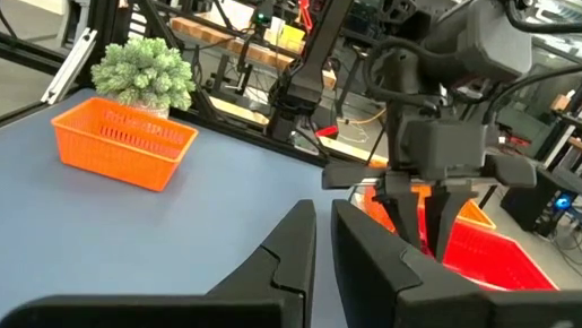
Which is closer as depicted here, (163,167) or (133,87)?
(163,167)

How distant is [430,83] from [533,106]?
471.6 cm

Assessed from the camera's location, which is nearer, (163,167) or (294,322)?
(294,322)

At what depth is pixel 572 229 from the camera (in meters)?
3.32

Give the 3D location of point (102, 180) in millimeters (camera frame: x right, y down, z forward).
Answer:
(-228, 20, 447)

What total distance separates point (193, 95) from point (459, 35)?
0.49 m

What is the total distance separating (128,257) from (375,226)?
13.18 inches

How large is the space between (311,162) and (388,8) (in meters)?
0.39

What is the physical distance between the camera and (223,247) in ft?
1.37

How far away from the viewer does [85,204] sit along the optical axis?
1.313ft

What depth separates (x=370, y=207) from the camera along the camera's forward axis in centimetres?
50.9

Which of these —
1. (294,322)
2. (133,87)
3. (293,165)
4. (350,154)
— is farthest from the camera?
(350,154)

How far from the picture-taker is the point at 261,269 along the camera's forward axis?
0.07m

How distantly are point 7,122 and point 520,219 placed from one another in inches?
138.72

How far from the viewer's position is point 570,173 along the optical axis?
10.403 feet

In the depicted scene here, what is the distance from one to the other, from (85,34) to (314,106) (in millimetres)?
414

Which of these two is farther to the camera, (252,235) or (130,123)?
(130,123)

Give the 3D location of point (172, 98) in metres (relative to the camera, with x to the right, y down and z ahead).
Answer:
(-0.177, -0.097, 0.551)

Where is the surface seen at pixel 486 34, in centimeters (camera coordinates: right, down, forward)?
(13.7, -9.1, 25.2)

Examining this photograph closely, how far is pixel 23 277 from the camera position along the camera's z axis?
30.4 cm

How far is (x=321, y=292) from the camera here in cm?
40.7

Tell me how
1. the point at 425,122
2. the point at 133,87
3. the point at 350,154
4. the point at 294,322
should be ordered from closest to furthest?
the point at 294,322, the point at 425,122, the point at 133,87, the point at 350,154

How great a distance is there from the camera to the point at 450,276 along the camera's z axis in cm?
6.3
